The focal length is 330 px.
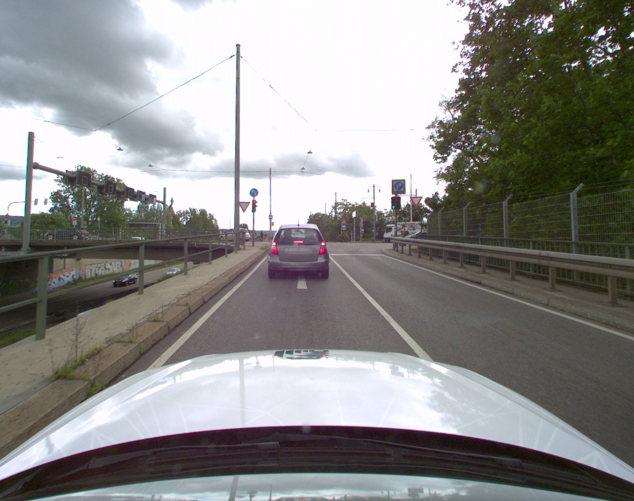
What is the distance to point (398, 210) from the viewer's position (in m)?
58.7

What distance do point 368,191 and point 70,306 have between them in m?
33.0

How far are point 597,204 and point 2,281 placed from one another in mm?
51666

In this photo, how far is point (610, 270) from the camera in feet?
19.6

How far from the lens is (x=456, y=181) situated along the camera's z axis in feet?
58.1

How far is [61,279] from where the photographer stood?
4747 centimetres

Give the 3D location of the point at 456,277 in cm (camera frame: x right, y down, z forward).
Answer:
(403, 75, 1013)

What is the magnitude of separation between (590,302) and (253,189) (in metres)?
19.0

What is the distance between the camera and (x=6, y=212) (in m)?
47.8

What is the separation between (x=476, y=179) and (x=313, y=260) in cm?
1148

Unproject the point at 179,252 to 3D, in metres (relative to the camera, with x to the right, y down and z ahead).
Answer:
(-10.49, 0.10, 24.87)

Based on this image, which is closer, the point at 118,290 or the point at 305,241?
the point at 305,241

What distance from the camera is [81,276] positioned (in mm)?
51976

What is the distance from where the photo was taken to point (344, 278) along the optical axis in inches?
380

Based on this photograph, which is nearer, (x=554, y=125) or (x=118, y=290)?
(x=554, y=125)

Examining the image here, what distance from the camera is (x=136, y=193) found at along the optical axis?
1538 inches

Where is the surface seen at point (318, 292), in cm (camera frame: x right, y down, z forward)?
(0, 91, 754)

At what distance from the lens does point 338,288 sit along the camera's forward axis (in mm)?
8017

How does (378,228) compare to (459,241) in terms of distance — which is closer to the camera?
(459,241)

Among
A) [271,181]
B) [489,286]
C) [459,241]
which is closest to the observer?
[489,286]

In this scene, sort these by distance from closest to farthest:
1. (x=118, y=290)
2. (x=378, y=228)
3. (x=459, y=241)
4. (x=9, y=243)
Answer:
(x=459, y=241)
(x=9, y=243)
(x=118, y=290)
(x=378, y=228)

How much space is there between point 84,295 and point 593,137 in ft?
160

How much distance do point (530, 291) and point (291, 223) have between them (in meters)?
6.00
